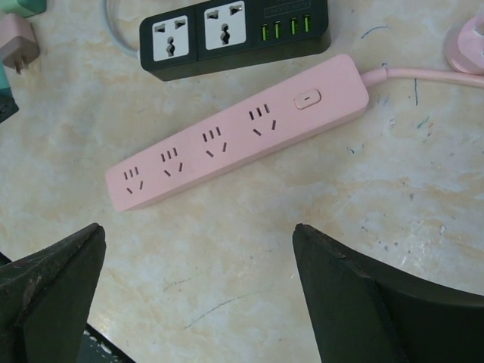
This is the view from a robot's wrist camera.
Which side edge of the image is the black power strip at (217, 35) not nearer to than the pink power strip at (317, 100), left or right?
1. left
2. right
2
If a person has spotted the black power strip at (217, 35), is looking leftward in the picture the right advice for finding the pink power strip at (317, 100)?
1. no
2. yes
1
